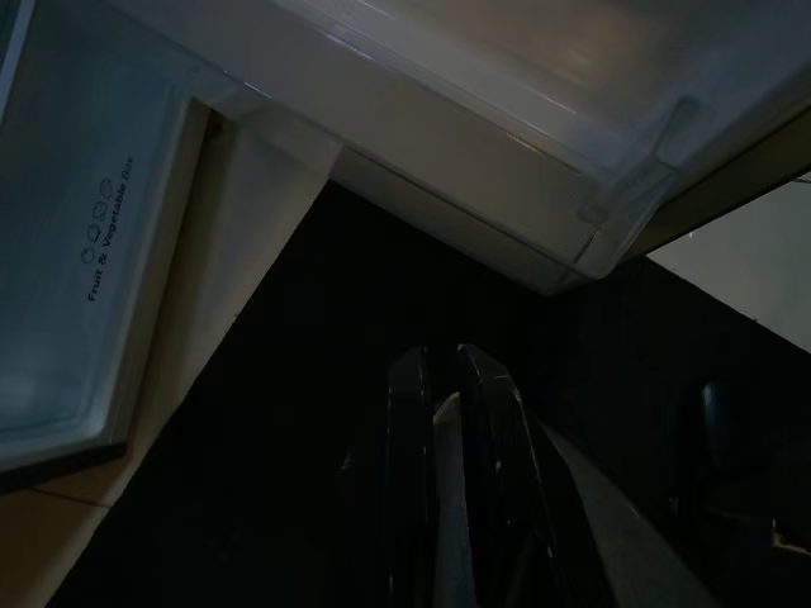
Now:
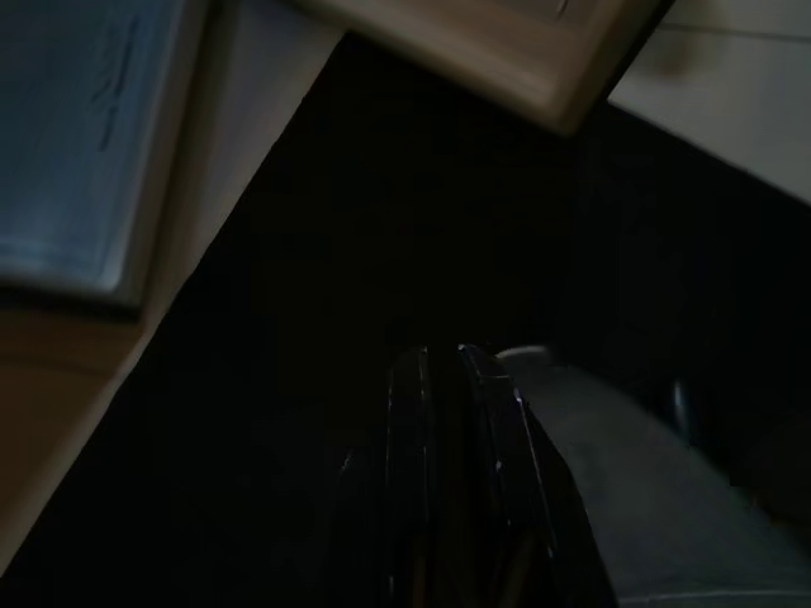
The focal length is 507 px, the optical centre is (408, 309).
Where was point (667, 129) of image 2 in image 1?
[675, 275]
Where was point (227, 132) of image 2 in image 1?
[222, 256]
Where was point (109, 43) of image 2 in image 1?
[101, 194]
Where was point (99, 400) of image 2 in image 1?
[84, 526]
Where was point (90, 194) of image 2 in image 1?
[77, 343]
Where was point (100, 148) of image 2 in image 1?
[89, 297]
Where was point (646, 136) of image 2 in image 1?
[654, 282]
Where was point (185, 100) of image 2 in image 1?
[180, 227]
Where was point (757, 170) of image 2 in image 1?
[767, 322]
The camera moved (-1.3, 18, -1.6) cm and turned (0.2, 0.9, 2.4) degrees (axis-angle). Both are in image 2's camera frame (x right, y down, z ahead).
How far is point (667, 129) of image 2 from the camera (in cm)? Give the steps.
In image 1: (675, 275)
Lens distortion: small
With the camera's turn undone = (675, 275) rotated by (-0.2, -0.9, -2.4) degrees = (663, 266)
Parallax in y = 266 - 129 = 137 px
Pixels from centre = 266 - 309 = -43 px
Depth = (focal length × move down - pixels from centre × move ahead) / parallax = (507 × 18 - (-43) × (-1.6)) / 137 = (9126 - 68.8) / 137 = 9057.2 / 137 = 66.1 cm
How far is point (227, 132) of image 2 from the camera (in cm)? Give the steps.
In image 1: (222, 256)
Lens distortion: small
With the camera's turn undone = (222, 256) rotated by (-0.2, -0.9, -2.4) degrees = (211, 266)
Parallax in y = 266 - 132 = 134 px
Pixels from centre = 266 - 309 = -43 px
Depth = (focal length × move down - pixels from centre × move ahead) / parallax = (507 × 18 - (-43) × (-1.6)) / 134 = (9126 - 68.8) / 134 = 9057.2 / 134 = 67.6 cm
